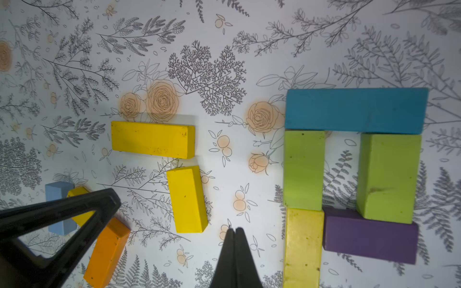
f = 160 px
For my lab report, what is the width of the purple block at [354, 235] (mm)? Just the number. 28
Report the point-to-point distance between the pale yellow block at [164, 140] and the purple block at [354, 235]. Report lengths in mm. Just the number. 179
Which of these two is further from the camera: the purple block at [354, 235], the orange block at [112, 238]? orange block
